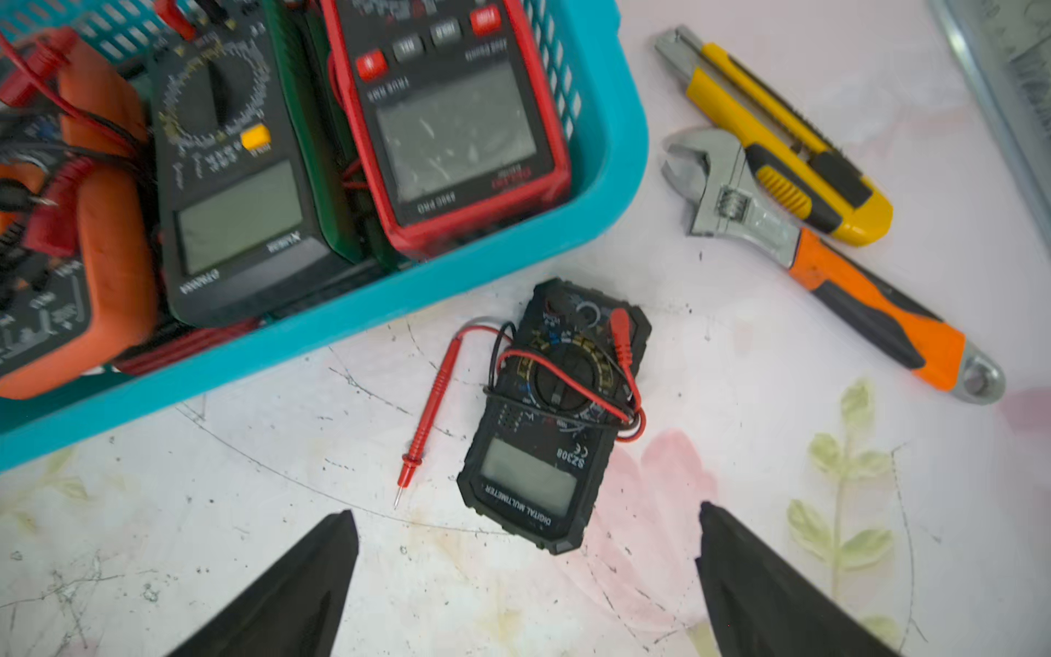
- What is the true 3D distance from the turquoise basket seen at (x=582, y=26) to the black multimeter seen at (x=534, y=464)? Measure in mm. Format: JSON
- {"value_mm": 169}
- Along whichever side is longest, how long is the yellow utility knife? Measure in mm. Format: JSON
- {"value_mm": 160}
- Could you estimate how far the turquoise basket is from the camera? Measure in mm. Format: JSON
- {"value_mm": 128}
